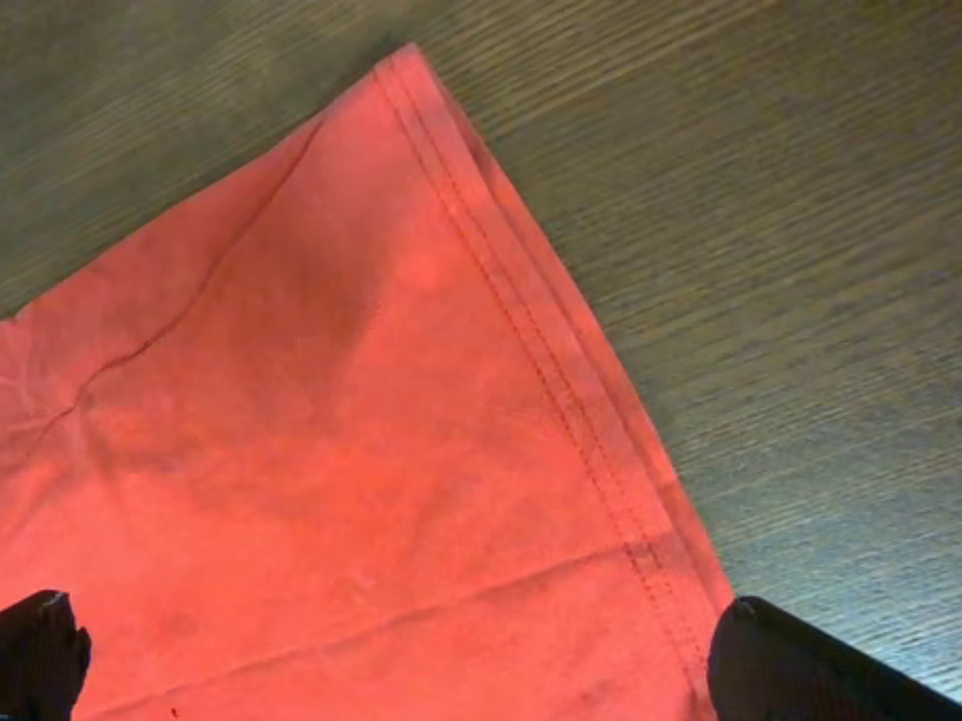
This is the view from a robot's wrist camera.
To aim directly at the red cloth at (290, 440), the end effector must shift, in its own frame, down.
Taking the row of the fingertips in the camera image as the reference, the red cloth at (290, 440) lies above it.
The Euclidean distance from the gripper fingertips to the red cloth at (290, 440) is 13 cm.
